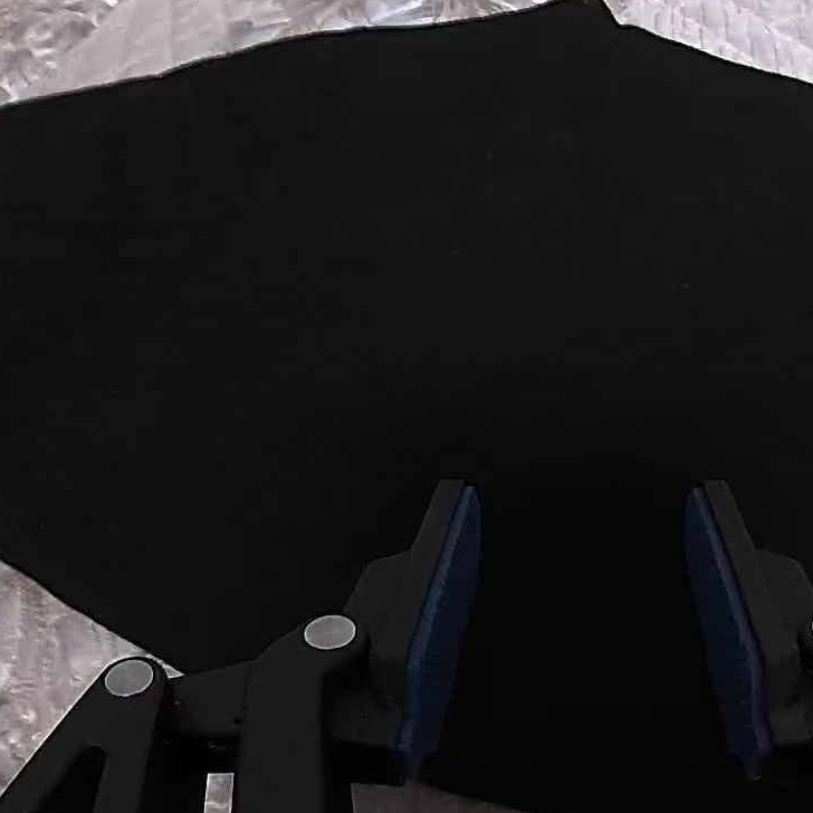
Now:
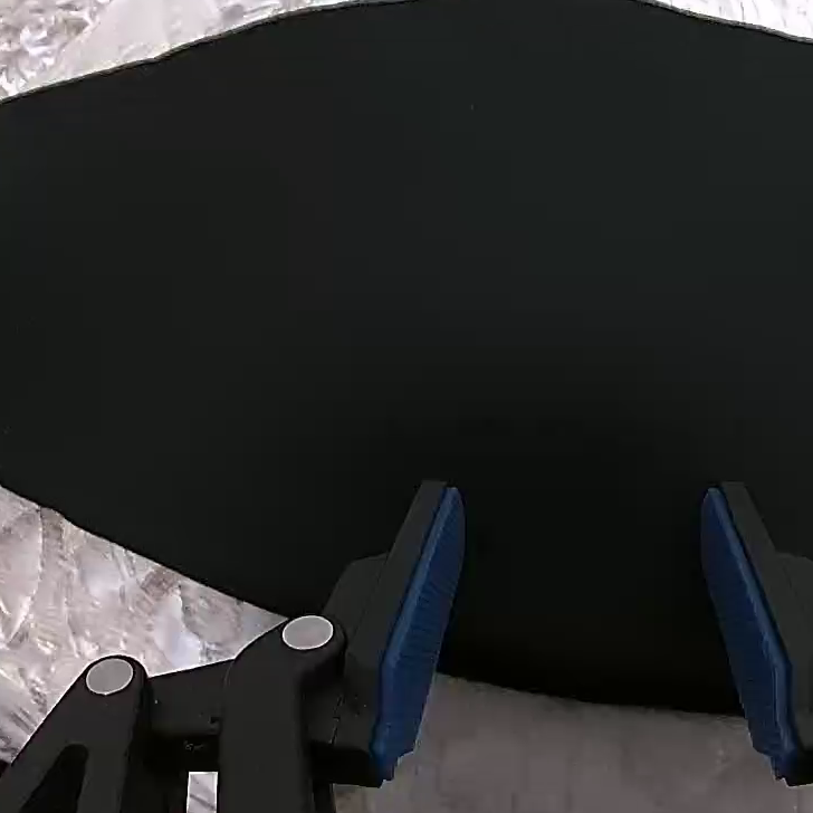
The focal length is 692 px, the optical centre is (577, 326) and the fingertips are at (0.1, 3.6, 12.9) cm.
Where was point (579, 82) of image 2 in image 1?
[602, 132]
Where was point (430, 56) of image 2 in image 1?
[444, 94]
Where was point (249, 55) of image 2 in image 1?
[253, 80]
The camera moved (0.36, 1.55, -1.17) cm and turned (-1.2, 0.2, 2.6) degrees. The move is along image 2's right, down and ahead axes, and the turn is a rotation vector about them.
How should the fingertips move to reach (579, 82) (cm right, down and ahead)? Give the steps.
Match in image 1: (602, 132)
Lens distortion: too large to triangulate
Estimated depth ≈ 20.1 cm
Right of the camera ≈ 0.0 cm
Down from the camera ≈ -7.4 cm
Offset = (right, down, depth) - fingertips = (0.0, -7.4, 20.1) - (0.1, 3.6, 12.9) = (-0.1, -11.0, 7.2) cm
Is that point where the fingertips would close? no
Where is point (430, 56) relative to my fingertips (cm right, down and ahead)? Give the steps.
Match in image 1: (444, 94)
Lens distortion: too large to triangulate
Estimated depth ≈ 21.4 cm
Right of the camera ≈ -4.9 cm
Down from the camera ≈ -9.0 cm
Offset = (right, down, depth) - fingertips = (-4.9, -9.0, 21.4) - (0.1, 3.6, 12.9) = (-5.0, -12.6, 8.5) cm
Is that point where the fingertips would close? no
